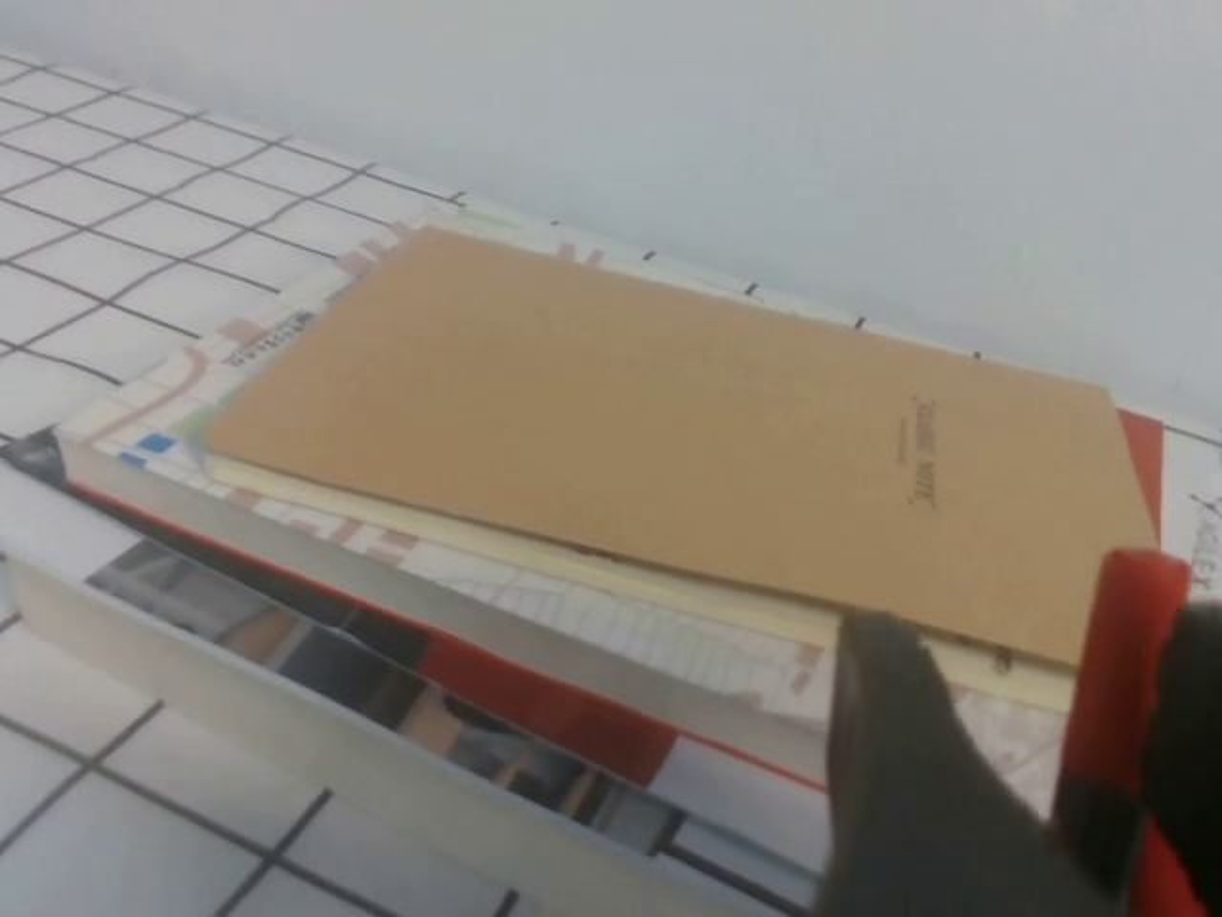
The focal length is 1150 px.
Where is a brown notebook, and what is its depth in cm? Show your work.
Pixel: (650, 421)
Edge pixels: (306, 332), (1147, 547)
Size in pixels = √((1147 − 306)² + (547 − 332)²) = 868 px
Real size ≈ 20.9 cm
Depth = focal length × real size / size in pixels = 1150 × 20.9 / 868 = 27.7 cm
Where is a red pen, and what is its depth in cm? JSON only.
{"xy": [1129, 667], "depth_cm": 12.9}
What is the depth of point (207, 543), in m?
0.25
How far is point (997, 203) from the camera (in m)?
0.43
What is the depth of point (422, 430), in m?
0.26
